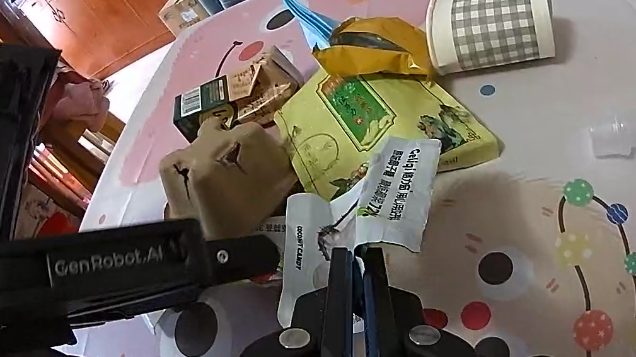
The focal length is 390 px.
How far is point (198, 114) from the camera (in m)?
0.286
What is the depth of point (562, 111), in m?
0.214
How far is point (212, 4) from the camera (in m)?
1.595
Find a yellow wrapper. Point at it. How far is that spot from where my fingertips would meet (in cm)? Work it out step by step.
Where the fingertips would meet: at (352, 274), depth: about 12.9 cm
Yellow wrapper: at (365, 45), depth: about 24.6 cm
Ahead = object depth - fingertip depth = 24.6 - 12.9 = 11.7 cm
Right of the fingertips: about 1.0 cm
Down from the fingertips: about -11.7 cm
Total distance = sqrt(ahead^2 + right^2 + down^2) = sqrt(11.7^2 + 1.0^2 + (-11.7)^2) = 16.6 cm
